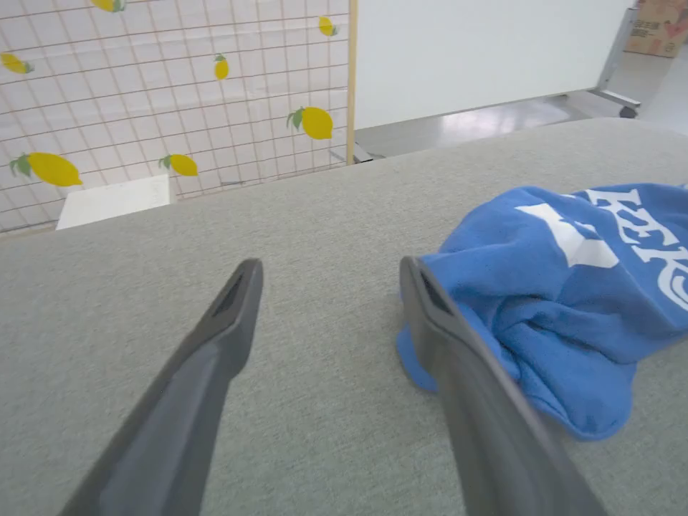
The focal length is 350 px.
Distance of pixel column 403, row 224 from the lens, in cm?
around 30.7 cm
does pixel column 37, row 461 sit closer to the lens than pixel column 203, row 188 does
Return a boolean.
true
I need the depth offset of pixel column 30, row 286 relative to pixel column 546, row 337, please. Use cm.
around 5.8 cm
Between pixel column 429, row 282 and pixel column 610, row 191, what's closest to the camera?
pixel column 429, row 282
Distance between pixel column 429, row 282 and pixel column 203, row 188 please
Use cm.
around 84.5 cm
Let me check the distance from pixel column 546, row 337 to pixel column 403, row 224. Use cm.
around 14.6 cm
